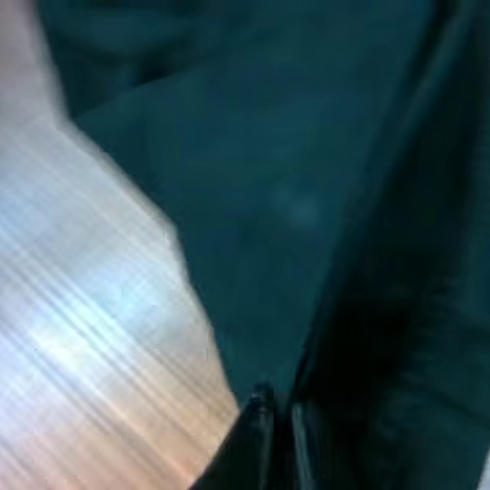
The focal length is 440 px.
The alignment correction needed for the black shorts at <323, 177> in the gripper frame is 1.0cm to the right and 3.3cm up.
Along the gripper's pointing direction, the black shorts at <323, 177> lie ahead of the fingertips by 6.1cm.
